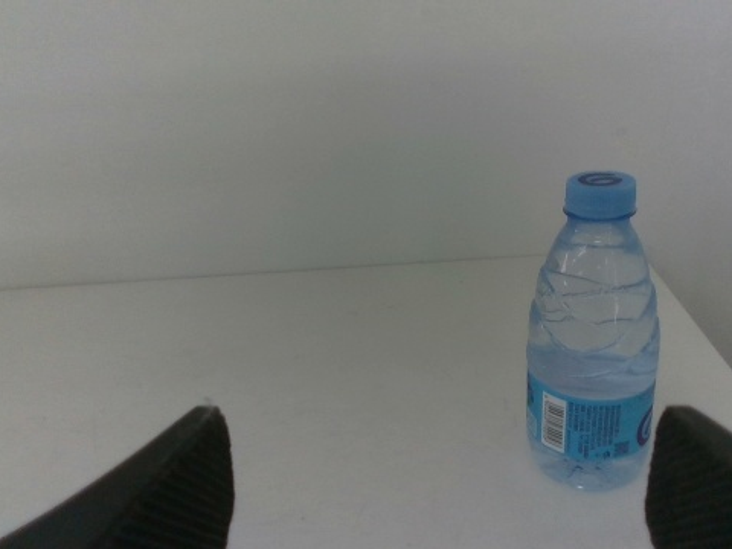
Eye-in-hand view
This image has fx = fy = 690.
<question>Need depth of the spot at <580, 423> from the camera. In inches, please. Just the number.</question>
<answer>13</answer>
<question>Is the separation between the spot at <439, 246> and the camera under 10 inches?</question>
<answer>No</answer>
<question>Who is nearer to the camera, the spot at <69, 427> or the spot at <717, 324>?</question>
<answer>spot at <69, 427></answer>
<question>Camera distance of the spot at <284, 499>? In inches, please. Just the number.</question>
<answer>15</answer>
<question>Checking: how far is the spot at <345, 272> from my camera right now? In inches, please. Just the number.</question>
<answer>25</answer>
